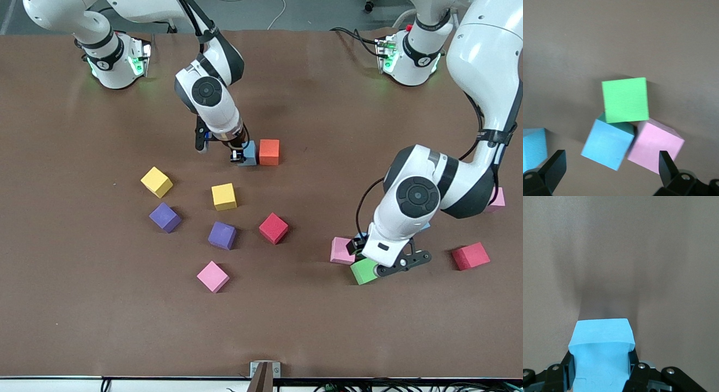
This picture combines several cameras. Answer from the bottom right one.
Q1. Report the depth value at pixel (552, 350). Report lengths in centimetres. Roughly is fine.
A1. 19 cm

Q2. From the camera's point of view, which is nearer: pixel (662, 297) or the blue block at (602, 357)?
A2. the blue block at (602, 357)

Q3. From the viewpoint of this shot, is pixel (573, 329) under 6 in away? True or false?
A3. false

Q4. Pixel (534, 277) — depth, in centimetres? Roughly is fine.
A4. 17 cm

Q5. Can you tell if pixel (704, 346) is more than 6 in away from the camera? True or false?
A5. true

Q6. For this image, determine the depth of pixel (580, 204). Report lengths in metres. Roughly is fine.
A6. 0.15 m

